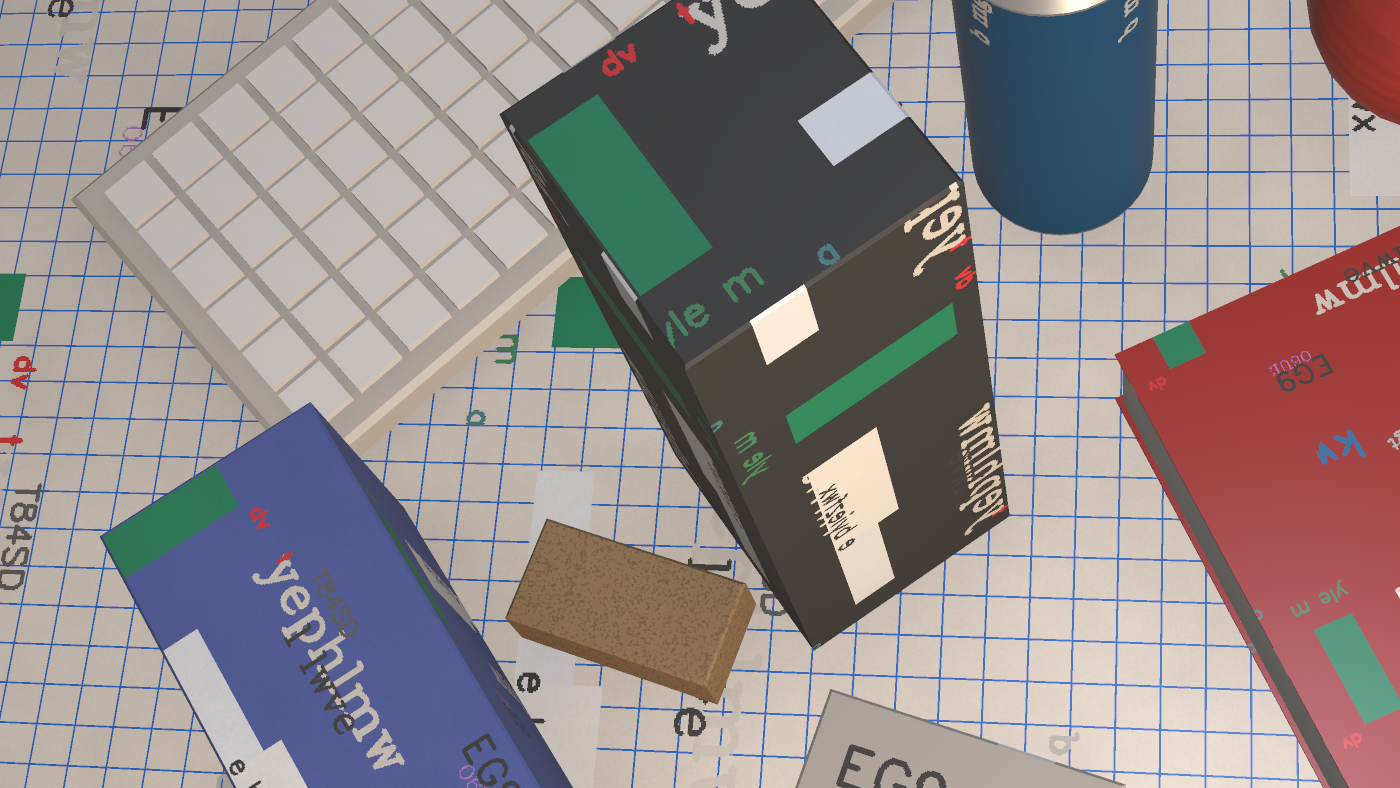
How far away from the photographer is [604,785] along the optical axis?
64.7 cm

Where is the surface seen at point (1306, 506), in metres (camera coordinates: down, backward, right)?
(0.029, -0.608, 0.159)

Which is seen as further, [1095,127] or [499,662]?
[499,662]

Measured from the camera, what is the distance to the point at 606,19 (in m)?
0.721

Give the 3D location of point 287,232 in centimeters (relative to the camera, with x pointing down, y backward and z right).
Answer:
(-4.9, -70.9, -12.6)

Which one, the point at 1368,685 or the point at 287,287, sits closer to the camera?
the point at 1368,685

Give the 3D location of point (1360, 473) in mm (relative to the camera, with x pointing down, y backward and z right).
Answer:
(21, -609, 173)

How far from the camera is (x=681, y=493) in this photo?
26.57 inches

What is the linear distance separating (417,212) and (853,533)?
0.191m

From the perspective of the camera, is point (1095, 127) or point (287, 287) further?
point (287, 287)

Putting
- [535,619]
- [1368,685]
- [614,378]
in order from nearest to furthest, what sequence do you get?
[1368,685] → [535,619] → [614,378]

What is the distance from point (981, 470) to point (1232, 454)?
68 millimetres

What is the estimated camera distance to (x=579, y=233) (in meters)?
0.487

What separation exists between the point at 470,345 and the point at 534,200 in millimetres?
48

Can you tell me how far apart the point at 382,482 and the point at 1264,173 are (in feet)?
0.905

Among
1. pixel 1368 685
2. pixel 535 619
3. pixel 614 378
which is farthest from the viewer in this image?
pixel 614 378

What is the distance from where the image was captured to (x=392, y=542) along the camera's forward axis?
58.8cm

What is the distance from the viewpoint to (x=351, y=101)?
28.45 inches

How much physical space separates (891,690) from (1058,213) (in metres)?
0.145

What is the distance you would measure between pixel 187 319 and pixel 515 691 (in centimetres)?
15.6

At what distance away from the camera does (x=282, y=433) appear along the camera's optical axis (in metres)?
0.604

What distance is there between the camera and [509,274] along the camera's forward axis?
27.35 inches

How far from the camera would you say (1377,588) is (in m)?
0.597
